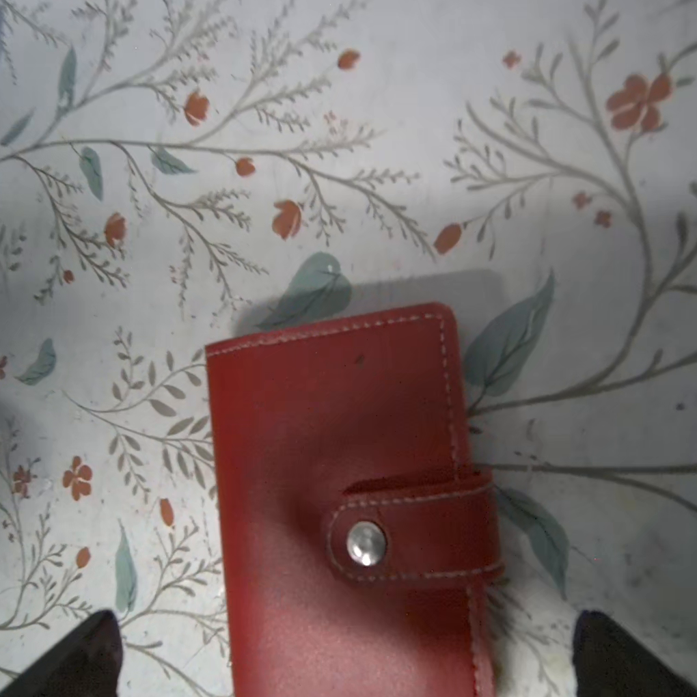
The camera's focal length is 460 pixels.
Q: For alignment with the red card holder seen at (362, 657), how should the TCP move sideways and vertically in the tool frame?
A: right: 0.4 centimetres, then down: 2.4 centimetres
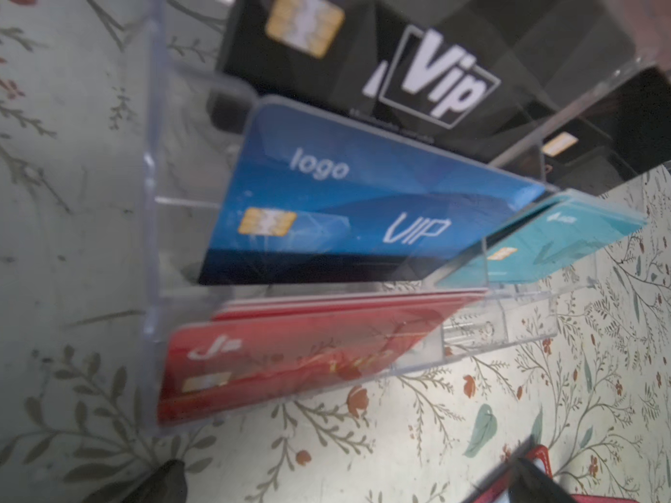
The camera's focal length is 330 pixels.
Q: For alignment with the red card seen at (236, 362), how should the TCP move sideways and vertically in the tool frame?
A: left: 2.5 centimetres, then up: 3.9 centimetres
